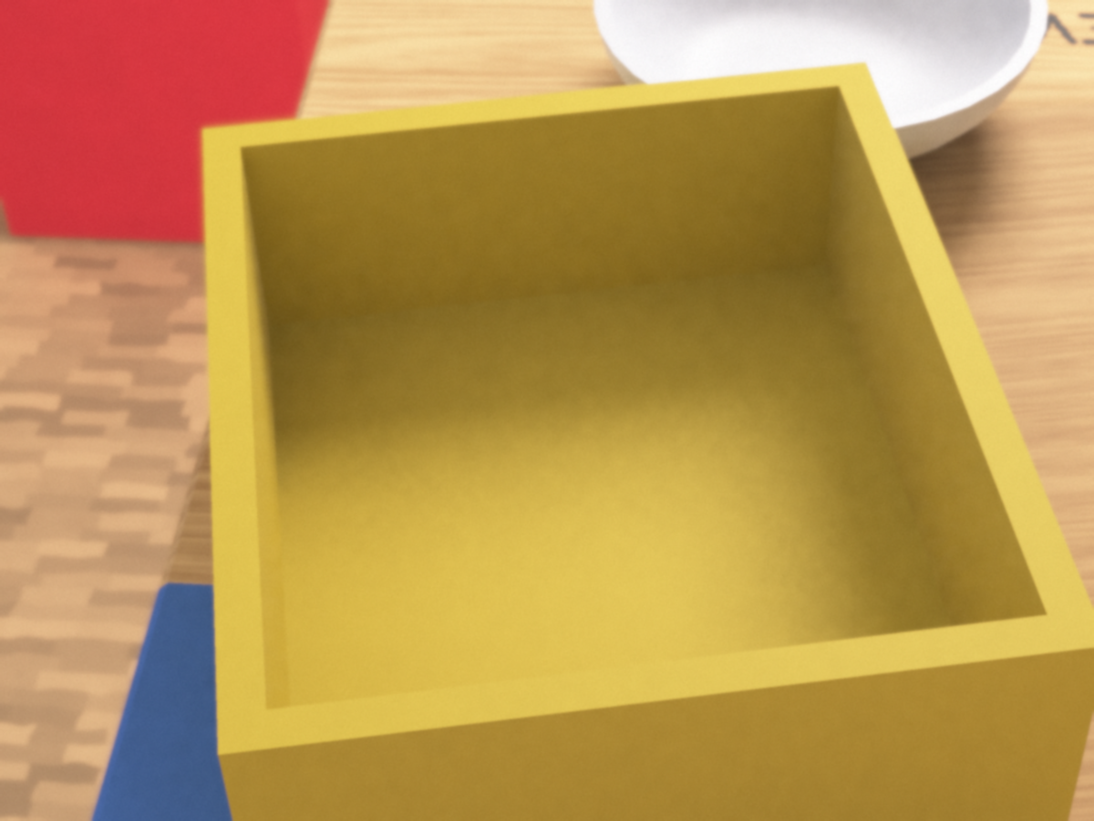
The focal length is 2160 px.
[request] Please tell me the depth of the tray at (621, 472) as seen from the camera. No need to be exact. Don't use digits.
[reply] Thirty-nine centimetres.
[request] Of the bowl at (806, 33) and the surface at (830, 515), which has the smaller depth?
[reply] The surface at (830, 515).
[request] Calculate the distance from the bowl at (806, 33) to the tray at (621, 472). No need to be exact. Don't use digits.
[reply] Fourteen centimetres.
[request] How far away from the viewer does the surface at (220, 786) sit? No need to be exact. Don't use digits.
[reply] Thirty-five centimetres.
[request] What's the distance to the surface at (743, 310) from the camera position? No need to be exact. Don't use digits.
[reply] Forty-two centimetres.
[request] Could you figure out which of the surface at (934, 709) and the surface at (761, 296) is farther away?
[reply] The surface at (761, 296).
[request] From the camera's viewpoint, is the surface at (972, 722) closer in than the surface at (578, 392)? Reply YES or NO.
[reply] YES.
